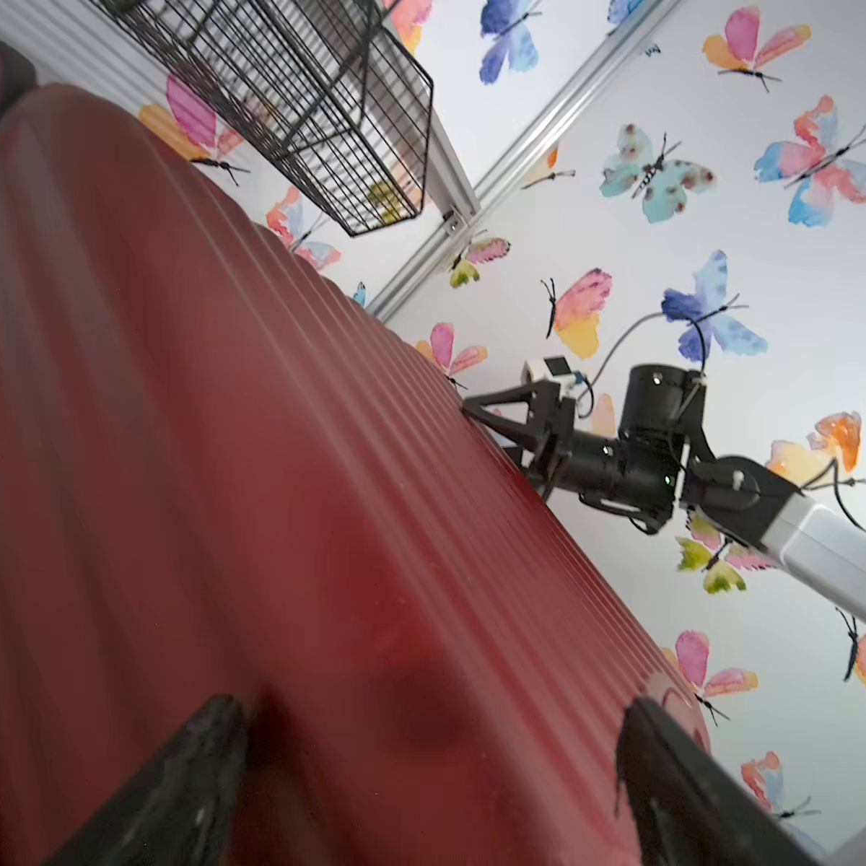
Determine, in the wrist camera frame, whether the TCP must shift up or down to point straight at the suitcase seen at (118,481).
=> up
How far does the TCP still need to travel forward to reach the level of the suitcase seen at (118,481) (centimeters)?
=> 4.5 centimetres
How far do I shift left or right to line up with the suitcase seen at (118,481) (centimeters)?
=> left: 7.9 centimetres
